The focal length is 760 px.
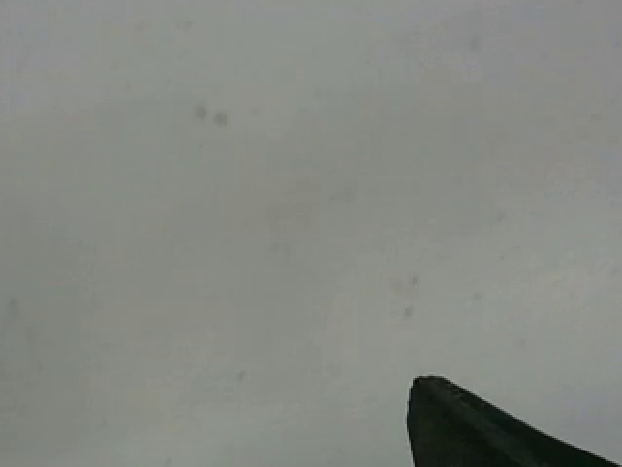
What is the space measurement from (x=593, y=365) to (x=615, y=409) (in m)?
0.022

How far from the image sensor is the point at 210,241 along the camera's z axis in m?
0.379

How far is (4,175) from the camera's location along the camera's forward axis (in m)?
0.388

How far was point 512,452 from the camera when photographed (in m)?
0.103

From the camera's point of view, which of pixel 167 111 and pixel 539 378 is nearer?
pixel 539 378

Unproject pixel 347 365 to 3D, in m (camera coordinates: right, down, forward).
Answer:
(0.017, 0.063, 0.364)

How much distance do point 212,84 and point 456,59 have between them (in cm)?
12.4

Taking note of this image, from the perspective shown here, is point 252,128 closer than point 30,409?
No

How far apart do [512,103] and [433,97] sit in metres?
0.038

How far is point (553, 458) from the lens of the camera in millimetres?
101

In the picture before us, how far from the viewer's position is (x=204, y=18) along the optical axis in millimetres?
409

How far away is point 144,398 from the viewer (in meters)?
0.359

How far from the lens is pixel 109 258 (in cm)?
37.7

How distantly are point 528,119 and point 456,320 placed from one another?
0.106 meters

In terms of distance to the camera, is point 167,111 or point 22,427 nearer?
point 22,427

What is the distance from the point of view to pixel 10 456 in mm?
351

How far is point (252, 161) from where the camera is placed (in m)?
0.389

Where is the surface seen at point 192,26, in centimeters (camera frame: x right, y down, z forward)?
(-6.4, -10.9, 40.9)

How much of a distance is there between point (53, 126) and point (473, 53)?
219 millimetres

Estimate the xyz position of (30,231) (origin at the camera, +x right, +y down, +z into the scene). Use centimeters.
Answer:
(-14.6, -0.1, 38.0)

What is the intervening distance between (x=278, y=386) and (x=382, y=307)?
0.063m
